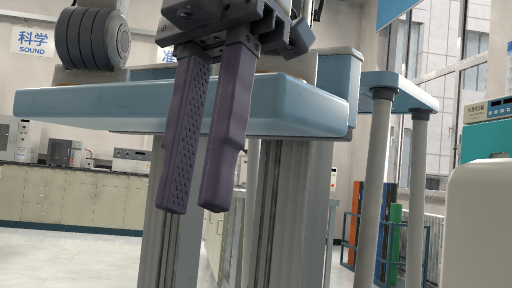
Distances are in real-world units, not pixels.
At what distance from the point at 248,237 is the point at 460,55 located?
4651 mm

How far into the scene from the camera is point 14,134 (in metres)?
6.310

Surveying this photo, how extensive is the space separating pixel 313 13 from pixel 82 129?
704.3 centimetres

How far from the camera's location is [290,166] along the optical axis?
0.746m

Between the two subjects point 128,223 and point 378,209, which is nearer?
point 378,209

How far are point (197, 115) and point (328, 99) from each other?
303 mm

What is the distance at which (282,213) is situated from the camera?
744mm

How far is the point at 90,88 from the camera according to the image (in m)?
0.678

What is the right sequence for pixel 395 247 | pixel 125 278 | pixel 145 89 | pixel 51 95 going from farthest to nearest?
pixel 395 247, pixel 125 278, pixel 51 95, pixel 145 89

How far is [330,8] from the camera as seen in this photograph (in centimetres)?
786.7

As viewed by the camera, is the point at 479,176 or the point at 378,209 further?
the point at 378,209

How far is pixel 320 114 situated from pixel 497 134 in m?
2.165

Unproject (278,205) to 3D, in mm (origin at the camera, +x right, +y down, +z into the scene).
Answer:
(35, 97, 750)

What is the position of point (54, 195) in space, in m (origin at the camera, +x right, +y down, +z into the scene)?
(-2.663, 0.681, 6.306)

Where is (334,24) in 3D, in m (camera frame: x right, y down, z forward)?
(1.293, -1.969, 7.862)

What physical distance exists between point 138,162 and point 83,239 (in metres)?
1.291

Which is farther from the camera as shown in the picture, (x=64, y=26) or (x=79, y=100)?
(x=64, y=26)

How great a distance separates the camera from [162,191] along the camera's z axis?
272 millimetres

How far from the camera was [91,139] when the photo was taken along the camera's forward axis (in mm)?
7131

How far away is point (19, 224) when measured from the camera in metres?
6.260

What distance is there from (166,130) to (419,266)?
2.845ft

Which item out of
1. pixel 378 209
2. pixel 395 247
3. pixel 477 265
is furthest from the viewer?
pixel 395 247

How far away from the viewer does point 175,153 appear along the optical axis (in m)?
0.279
